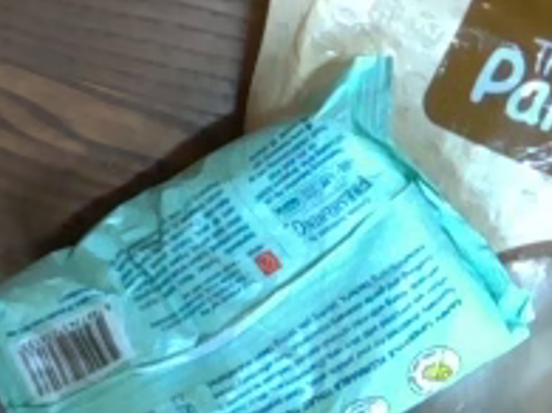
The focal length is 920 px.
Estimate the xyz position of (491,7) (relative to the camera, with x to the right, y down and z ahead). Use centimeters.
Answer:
(4.7, -4.6, 22.8)

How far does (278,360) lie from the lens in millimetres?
220

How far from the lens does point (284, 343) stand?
0.220m

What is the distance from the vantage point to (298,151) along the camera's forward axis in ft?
0.702

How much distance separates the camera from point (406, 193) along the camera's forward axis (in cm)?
21.3

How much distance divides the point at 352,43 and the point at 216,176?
4.5 cm

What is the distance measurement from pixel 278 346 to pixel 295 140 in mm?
48

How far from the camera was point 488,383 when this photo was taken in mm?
232

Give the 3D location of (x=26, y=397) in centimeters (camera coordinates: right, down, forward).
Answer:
(-6.0, 4.7, 21.6)

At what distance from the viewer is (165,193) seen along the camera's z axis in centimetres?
22.9

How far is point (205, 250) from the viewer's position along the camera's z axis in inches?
8.74

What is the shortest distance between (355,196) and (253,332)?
0.130 ft

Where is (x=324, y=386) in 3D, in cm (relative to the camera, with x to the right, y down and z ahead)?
(1.0, 4.1, 21.9)

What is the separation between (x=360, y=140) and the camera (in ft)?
0.694

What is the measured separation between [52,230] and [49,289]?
1.58 inches

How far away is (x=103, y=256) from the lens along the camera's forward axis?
0.743 ft
